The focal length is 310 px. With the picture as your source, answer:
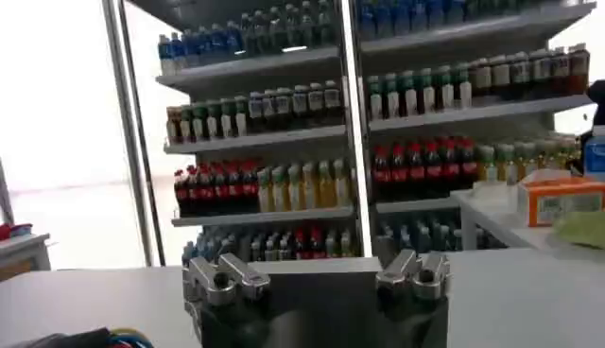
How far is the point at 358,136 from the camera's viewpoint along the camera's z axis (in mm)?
1226

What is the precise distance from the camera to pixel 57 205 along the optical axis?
246.5 cm

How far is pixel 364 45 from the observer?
4.302ft

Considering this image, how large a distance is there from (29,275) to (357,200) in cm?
103.5

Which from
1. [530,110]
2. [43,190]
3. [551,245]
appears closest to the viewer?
[551,245]

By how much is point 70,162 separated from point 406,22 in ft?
8.333

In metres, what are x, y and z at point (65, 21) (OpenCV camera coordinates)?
(-1.723, -1.136, 2.221)

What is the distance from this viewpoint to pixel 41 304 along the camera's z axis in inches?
23.35

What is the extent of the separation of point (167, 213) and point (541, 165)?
7.196ft

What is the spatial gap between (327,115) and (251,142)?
368 mm

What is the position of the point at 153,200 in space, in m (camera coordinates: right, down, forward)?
(-0.711, 0.097, 1.453)

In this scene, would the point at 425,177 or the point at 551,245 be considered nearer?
the point at 551,245

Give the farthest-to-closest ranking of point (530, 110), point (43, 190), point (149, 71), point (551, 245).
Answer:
point (43, 190) > point (149, 71) > point (530, 110) > point (551, 245)

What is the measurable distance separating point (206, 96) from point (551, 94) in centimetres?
166.6

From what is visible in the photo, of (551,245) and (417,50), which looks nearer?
(551,245)

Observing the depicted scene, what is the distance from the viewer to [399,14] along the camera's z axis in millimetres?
1340

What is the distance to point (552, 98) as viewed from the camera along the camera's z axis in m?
1.237

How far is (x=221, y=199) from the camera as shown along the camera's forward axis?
1.504 m

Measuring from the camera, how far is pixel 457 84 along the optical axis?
130.4 cm

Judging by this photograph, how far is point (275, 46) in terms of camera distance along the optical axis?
145.1 centimetres

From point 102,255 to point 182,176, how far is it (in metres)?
1.478

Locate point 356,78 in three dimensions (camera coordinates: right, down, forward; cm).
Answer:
(19.9, -39.7, 122.9)

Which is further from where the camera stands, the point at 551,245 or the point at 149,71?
the point at 149,71
